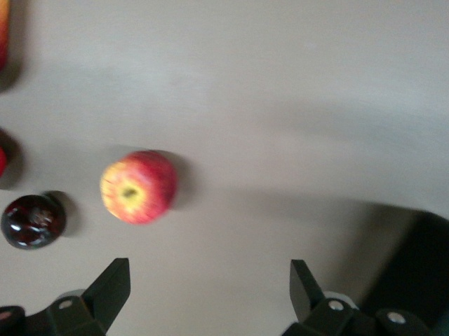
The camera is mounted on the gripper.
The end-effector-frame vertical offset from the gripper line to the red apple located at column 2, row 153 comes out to 6.9 cm up.
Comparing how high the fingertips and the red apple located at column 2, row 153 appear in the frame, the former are lower.
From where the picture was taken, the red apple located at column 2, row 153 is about 29.8 cm away.
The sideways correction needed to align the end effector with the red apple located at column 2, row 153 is 23.8 cm to the left.
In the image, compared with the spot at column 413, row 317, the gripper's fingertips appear higher.
